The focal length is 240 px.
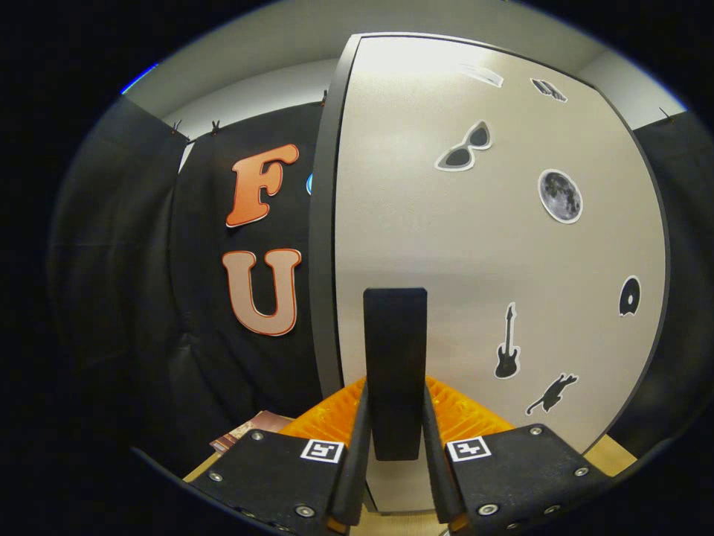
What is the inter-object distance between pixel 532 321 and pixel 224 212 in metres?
0.93

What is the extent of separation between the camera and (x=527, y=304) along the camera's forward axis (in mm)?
132

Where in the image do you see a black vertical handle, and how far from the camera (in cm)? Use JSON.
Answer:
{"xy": [396, 349], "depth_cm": 11.2}

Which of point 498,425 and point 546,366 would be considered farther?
point 546,366

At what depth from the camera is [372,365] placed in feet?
0.37

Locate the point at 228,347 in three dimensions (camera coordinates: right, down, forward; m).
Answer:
(-0.507, 0.334, 0.801)

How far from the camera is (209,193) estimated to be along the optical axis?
789mm

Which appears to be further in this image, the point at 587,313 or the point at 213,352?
the point at 213,352

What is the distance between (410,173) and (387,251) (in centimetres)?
6.1

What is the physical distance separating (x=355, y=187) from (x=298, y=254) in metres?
0.60

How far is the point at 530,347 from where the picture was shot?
0.13 meters

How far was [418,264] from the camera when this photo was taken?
0.14 metres

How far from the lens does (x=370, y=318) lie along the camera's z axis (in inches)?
4.47

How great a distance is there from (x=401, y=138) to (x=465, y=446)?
0.628ft

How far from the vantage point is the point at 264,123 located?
0.76 m

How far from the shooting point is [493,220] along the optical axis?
13.5 cm

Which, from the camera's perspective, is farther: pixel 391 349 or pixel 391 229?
pixel 391 229

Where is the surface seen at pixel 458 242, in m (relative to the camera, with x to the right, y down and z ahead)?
(0.062, -0.019, 0.139)
